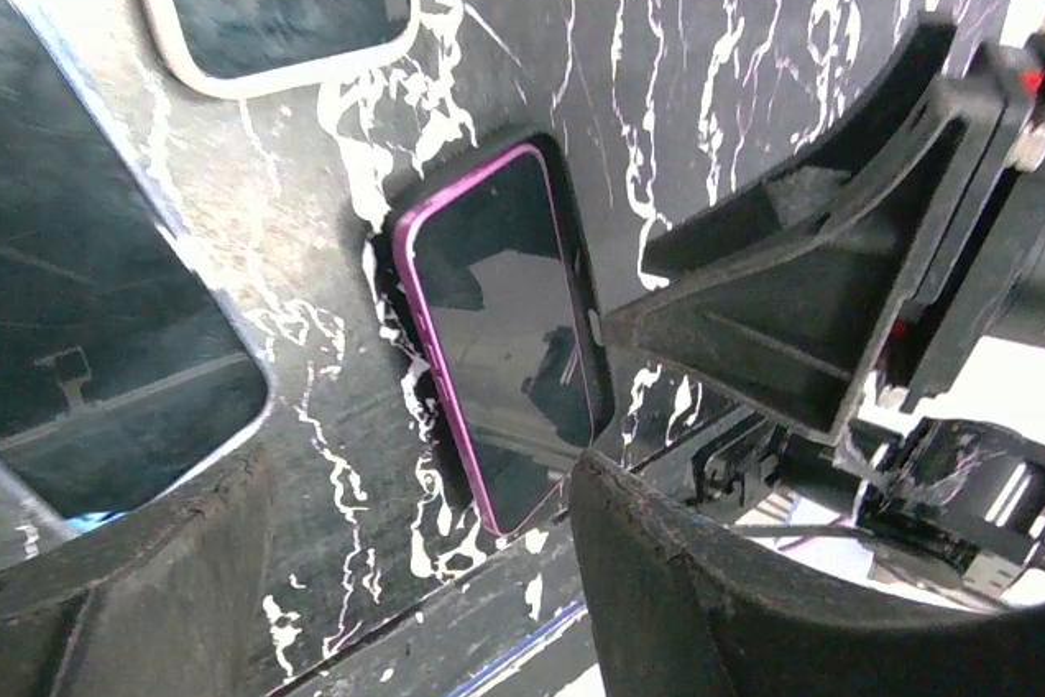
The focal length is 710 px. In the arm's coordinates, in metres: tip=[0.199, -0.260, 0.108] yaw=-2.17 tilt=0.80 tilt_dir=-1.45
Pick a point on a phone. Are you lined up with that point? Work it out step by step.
Phone: at (257, 33)
Where the gripper would land, going straight down: (247, 352)
Error right in the image ≈ 0.011 m
Error up in the image ≈ 0.086 m
Image right, in the arm's axes = (cos(yaw), sin(yaw)) = (cos(-2.17), sin(-2.17)) = (-0.564, -0.826)
Image up, in the arm's axes = (-sin(yaw), cos(yaw)) = (0.826, -0.564)
Move = error right × image right + error up × image up = 0.011 × (-0.564, -0.826) + 0.086 × (0.826, -0.564) = (0.065, -0.058) m
Target = tip + move = (0.199, -0.260) + (0.065, -0.058) = (0.264, -0.318) m
Length of the move = √(0.065² + (-0.058)²) = 0.087 m
Lined up (within 0.02 m)? 0.087 ≥ 0.02, so no
